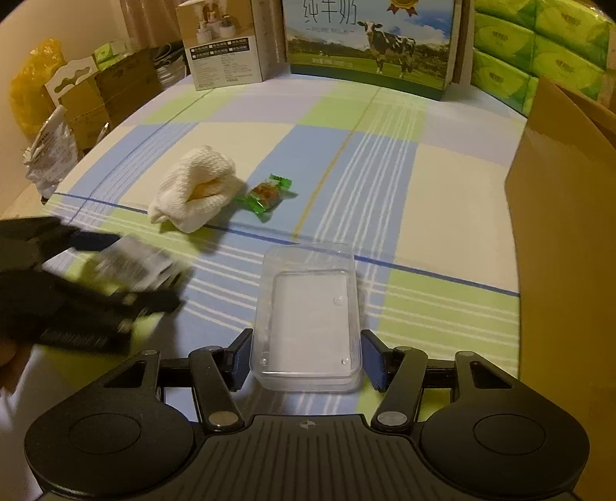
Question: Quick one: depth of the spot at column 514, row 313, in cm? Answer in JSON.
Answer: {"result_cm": 16.7}

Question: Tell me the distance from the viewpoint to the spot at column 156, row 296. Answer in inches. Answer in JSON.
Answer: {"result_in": 6.9}

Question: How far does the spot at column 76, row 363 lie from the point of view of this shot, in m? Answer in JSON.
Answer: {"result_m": 0.167}

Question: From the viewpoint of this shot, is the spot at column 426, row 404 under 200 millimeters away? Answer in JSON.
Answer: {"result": true}

